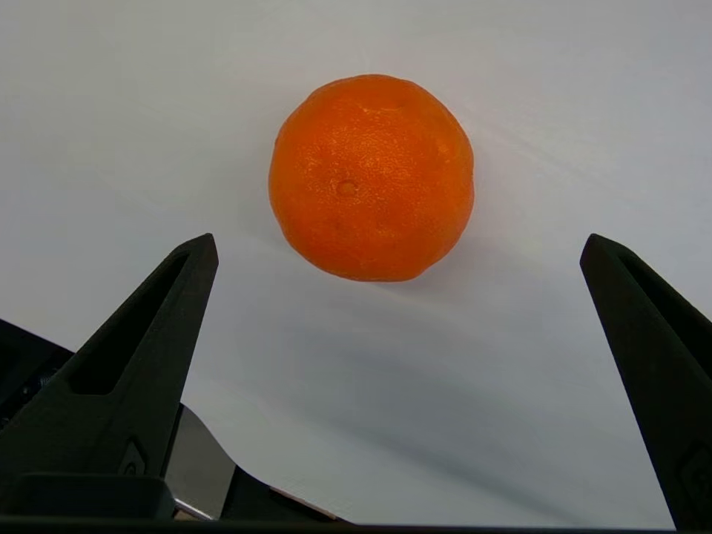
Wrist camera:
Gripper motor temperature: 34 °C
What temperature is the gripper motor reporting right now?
34 °C
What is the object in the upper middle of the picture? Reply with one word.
Orange
So how far away from us is the surface at (687, 127) in this picture?
approximately 20.7 centimeters
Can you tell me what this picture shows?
An orange citrus fruit sits on a plain white surface, with the two black jaws of a gripper reaching in from the left and right.
What depth would a depth sensor at the camera report for the surface at (31, 362)?
approximately 29.6 centimeters
Say whether the orange at (371, 177) sits closer to the lens than the surface at (279, 420) does. Return a boolean.
true
How far apart are the orange at (371, 177) and the surface at (377, 331) in real space, point to point?
approximately 12.0 centimeters
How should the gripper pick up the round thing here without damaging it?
Close the jaws gently around its sides and stop squeezing once it is held firmly.
